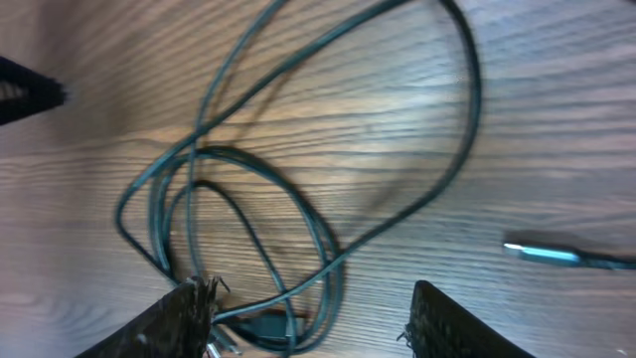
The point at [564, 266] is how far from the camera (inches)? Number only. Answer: 6.1
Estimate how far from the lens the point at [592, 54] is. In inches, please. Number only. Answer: 5.4
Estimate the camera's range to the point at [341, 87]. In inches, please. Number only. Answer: 7.3
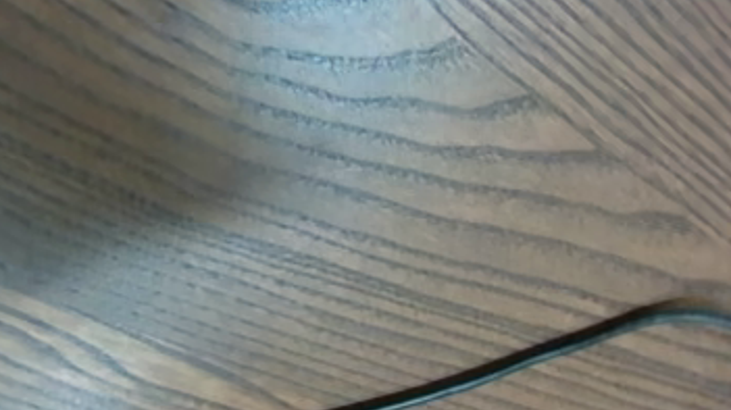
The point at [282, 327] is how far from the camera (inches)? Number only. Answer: 8.2
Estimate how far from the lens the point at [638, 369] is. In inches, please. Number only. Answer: 10.7
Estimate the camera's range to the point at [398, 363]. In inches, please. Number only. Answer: 9.1
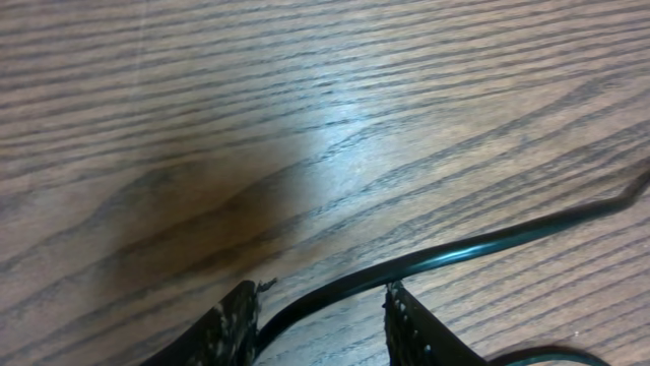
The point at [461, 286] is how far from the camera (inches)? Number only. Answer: 5.2
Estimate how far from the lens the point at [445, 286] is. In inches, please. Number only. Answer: 5.2
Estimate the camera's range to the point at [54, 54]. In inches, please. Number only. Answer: 4.3
